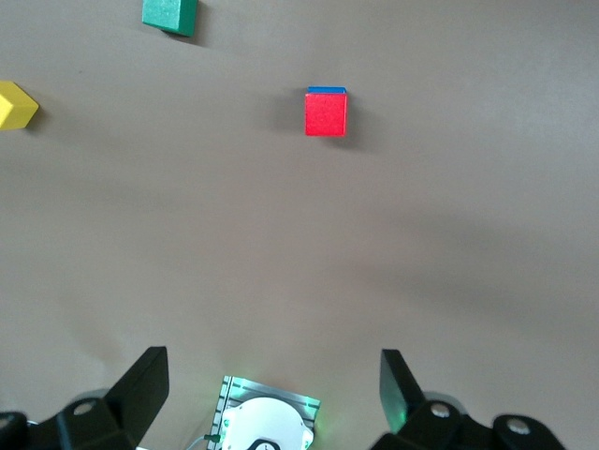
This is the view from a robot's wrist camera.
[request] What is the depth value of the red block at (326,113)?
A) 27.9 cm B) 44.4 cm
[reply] B) 44.4 cm
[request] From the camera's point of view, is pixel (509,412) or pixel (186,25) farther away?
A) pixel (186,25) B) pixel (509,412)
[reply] B) pixel (509,412)
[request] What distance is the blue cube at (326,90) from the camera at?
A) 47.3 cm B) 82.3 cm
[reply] A) 47.3 cm
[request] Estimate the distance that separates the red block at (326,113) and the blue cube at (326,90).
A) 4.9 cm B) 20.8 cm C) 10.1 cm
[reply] A) 4.9 cm
